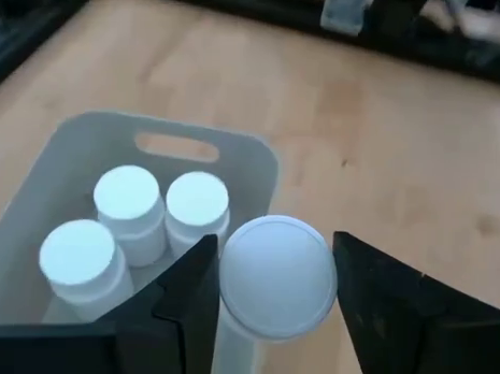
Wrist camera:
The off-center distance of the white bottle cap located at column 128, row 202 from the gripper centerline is 7.4cm to the left.
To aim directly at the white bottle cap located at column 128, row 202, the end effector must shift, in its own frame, down.
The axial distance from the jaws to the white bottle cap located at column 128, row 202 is 8.4cm.
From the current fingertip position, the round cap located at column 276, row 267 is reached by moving 0.0cm to the right, 0.0cm down and 1.2cm back.
